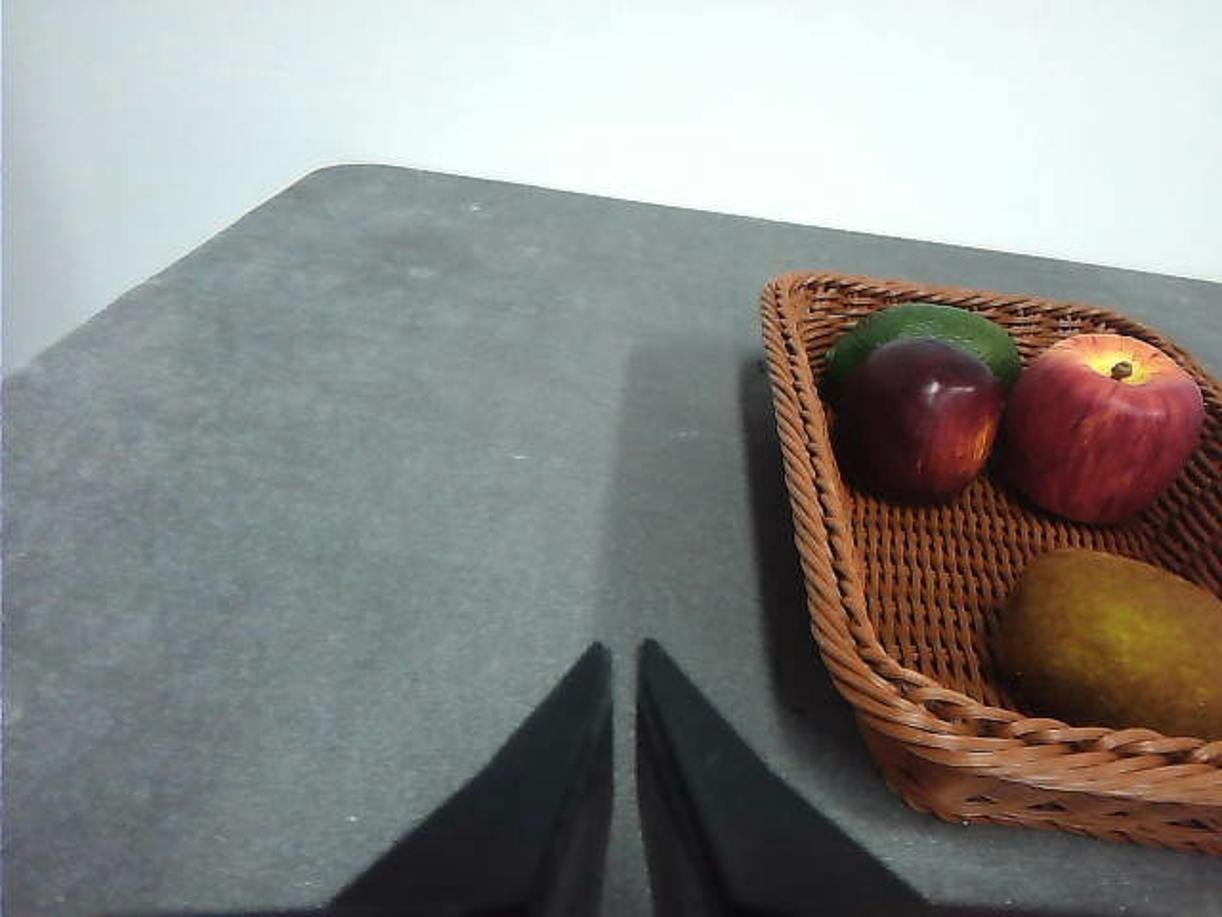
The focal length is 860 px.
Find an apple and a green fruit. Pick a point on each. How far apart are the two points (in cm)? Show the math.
Apple: pixel (1104, 415), depth ≈ 32.8 cm
Green fruit: pixel (1110, 640), depth ≈ 24.7 cm
Offset in the image plane ≈ 8.1 cm
Depth offset = 32.8 - 24.7 = 8.1 cm
Total distance = √(offset in the image plane² + depth offset²) = √(8.1² + 8.1²) = 11.5 cm
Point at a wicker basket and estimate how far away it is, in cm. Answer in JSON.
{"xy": [909, 583], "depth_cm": 32.3}
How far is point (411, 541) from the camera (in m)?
0.32
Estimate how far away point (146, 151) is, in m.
0.69
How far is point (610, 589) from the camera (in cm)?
30.7
